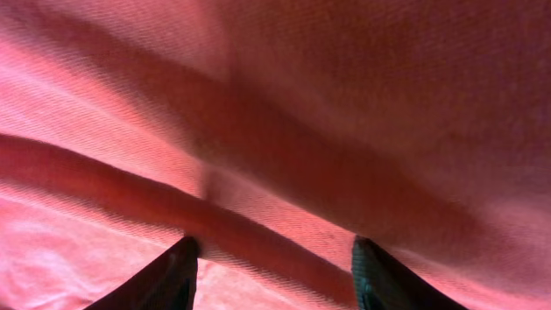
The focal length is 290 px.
Which of the surface at (166, 281) and the surface at (169, 242) is at the front, depth-wise?
the surface at (166, 281)

Tell me the distance from the camera to the surface at (507, 239). Round it.
8 centimetres

Which is closest to the camera between the surface at (489, 114) and the surface at (483, 293)?
the surface at (489, 114)

From where this photo was taken, how far away is the surface at (208, 38)? Round it.
7 centimetres

